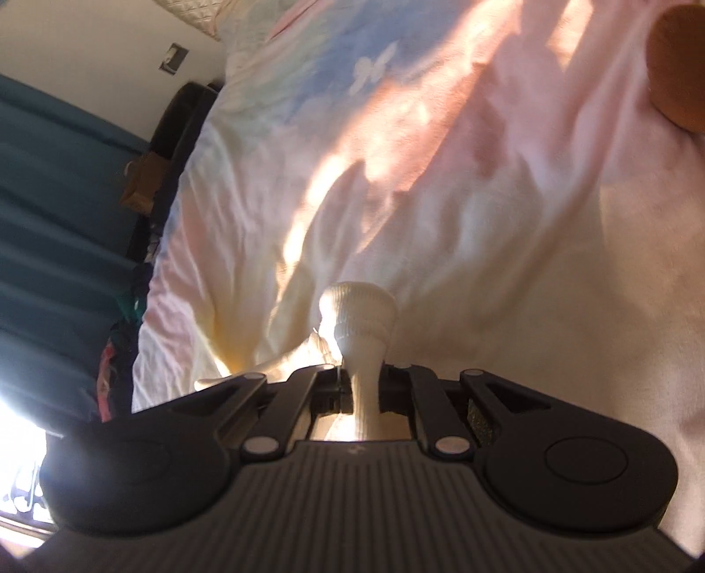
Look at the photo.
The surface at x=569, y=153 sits 5.3 in from the camera.
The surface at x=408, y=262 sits 7.6 in from the camera.
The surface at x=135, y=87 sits 44.2 in from the camera.
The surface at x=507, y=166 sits 6.3 in from the camera.
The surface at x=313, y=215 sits 11.1 in from the camera.
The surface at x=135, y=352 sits 36.4 in from the camera.
